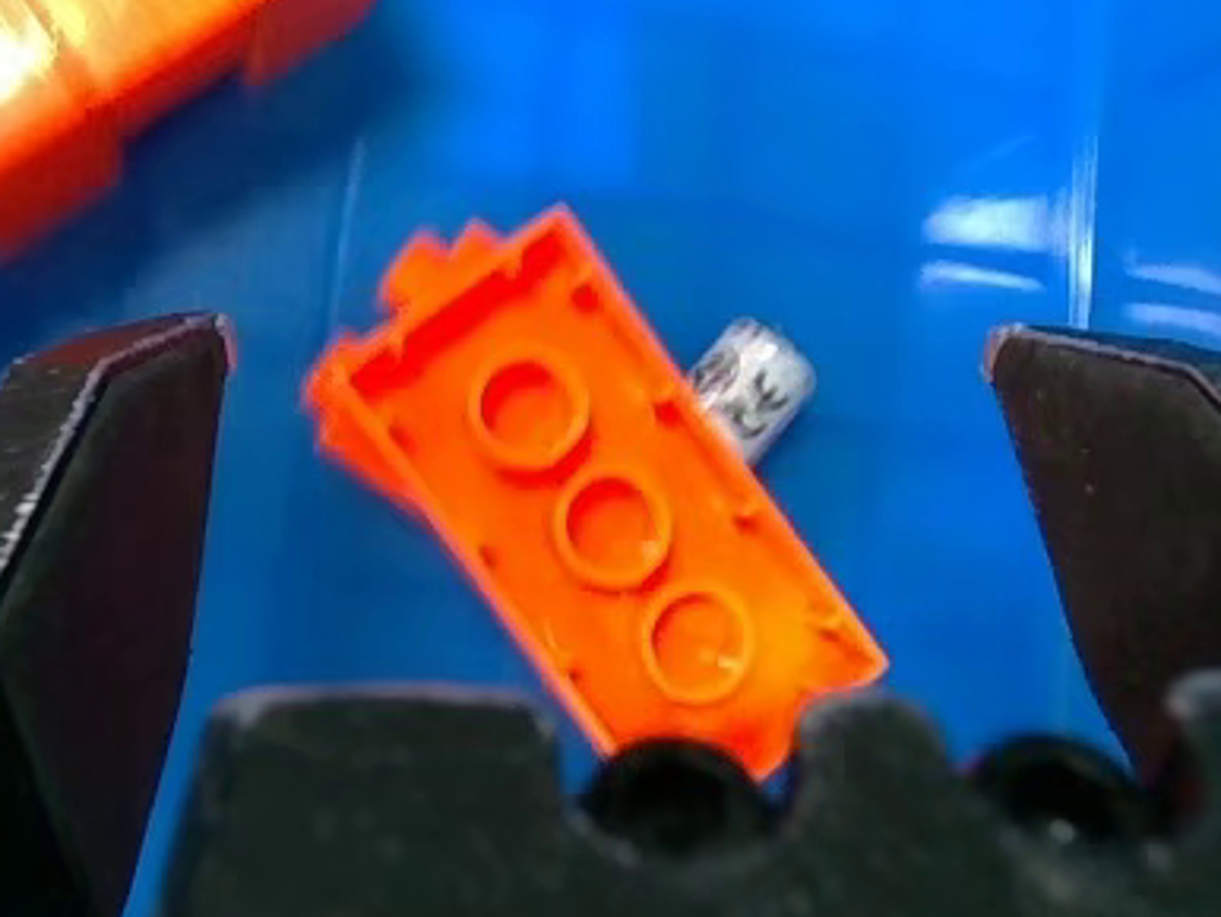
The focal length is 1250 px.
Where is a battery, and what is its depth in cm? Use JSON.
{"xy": [754, 384], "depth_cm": 14.5}
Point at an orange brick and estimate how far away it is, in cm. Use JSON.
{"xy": [599, 532], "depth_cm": 12.5}
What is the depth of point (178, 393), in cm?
8.9
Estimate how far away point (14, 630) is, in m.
0.061
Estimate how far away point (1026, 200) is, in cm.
16.6
